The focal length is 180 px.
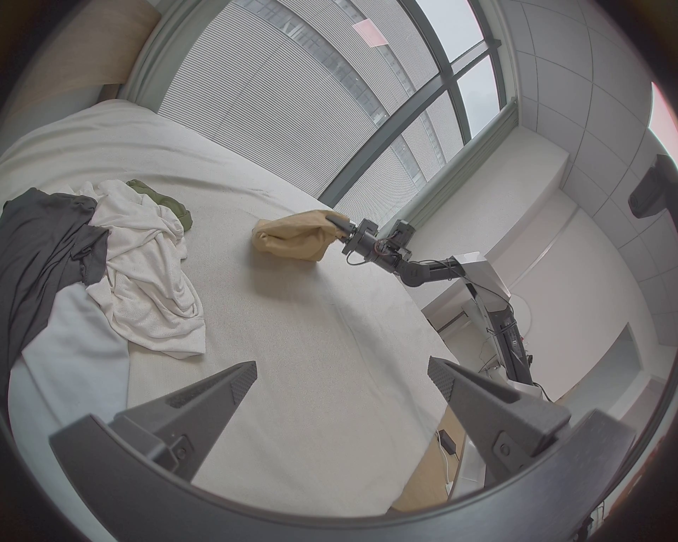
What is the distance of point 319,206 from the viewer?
119.2cm

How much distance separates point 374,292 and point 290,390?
1.901 feet

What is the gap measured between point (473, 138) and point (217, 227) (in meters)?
2.378

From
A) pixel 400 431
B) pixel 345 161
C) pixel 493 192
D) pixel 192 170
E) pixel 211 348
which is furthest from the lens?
pixel 493 192

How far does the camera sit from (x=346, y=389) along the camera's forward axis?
1.048 feet

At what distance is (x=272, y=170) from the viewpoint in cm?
111.9

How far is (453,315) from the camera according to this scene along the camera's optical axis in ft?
7.172

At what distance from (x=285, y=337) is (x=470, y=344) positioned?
272.5 centimetres

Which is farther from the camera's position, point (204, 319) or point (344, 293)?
point (344, 293)

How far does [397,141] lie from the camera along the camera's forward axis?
125.7cm

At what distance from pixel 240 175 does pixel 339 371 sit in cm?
78.4

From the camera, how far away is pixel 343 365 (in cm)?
36.0

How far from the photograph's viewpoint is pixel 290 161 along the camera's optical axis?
1142 millimetres

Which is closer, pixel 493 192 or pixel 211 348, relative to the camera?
pixel 211 348

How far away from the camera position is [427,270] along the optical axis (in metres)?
0.385

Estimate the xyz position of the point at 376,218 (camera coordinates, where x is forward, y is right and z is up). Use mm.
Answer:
(1794, 385, 533)

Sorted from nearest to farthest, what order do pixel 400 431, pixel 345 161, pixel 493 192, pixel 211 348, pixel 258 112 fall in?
1. pixel 211 348
2. pixel 400 431
3. pixel 258 112
4. pixel 345 161
5. pixel 493 192

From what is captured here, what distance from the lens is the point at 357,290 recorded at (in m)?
0.664

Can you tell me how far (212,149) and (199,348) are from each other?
35.47 inches

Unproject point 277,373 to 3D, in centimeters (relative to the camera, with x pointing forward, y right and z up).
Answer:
(25.4, -9.5, -15.9)

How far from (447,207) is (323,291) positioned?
2.000 m

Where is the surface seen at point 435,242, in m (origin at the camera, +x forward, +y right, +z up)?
(1.879, 1.081, 0.311)

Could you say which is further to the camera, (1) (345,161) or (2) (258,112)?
(1) (345,161)
